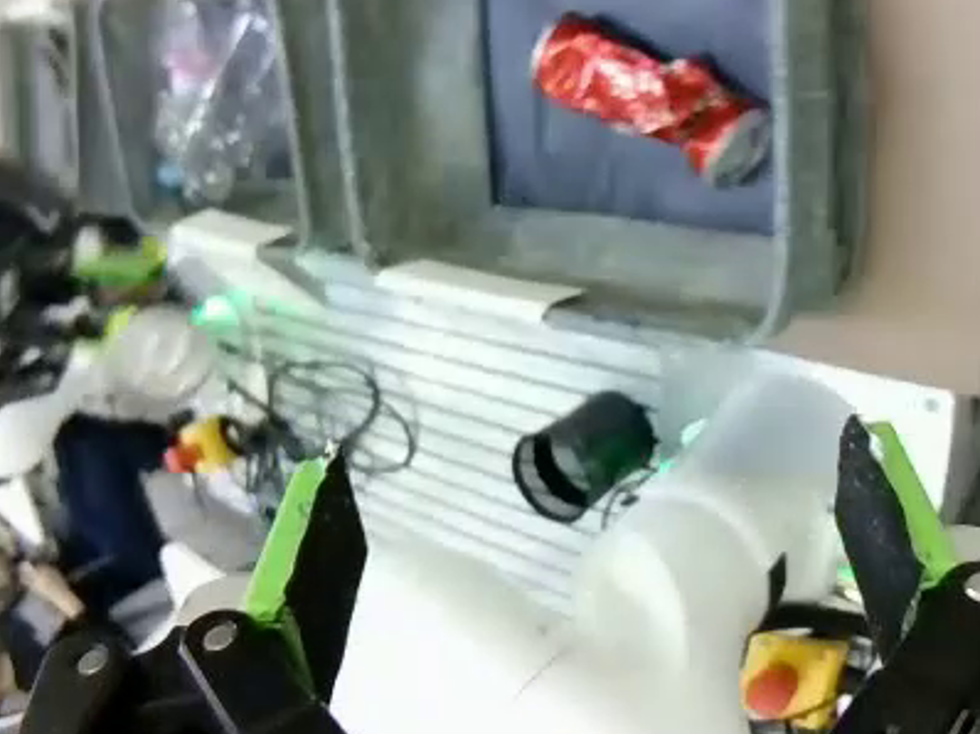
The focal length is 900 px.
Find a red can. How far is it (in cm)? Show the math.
Pixel: (673, 102)
Edges: (635, 131), (672, 59)
Apparent size = √((672 − 635)² + (131 − 59)²) = 81 px
Physical size ≈ 4.3 cm
Distance = focal length × physical size ÷ apparent size = 900 × 4.3 ÷ 81 = 47.8 cm
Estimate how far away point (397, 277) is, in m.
0.53
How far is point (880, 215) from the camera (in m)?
0.45
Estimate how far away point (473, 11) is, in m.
0.56
